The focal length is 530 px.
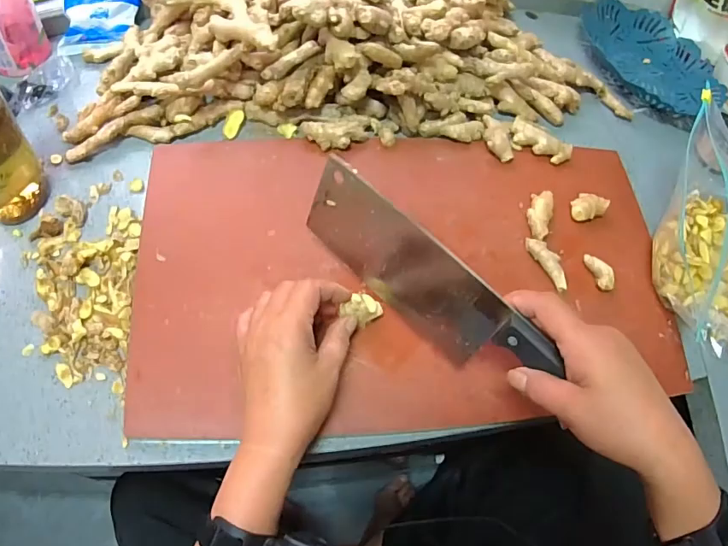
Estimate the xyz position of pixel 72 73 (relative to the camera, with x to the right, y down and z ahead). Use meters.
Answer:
(-0.365, -0.259, 0.559)

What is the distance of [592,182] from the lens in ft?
1.790

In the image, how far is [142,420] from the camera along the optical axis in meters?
0.389

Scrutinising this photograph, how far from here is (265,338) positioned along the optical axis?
14.48 inches

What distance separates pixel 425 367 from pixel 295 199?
19.8 cm

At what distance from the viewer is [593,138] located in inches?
23.85

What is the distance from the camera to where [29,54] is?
545 mm

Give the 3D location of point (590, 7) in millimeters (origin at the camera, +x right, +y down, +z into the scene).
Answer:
(373, -423, 709)

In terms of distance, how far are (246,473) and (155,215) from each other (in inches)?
10.45

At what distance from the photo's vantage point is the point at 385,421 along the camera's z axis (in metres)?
0.413

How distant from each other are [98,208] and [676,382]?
0.610 metres

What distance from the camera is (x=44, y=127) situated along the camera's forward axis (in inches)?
20.92

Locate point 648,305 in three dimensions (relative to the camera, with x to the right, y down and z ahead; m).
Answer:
(0.295, 0.031, 0.484)

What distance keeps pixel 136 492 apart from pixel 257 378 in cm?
35.2

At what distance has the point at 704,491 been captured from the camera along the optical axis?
0.269 m

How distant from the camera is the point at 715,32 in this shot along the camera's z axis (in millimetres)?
677
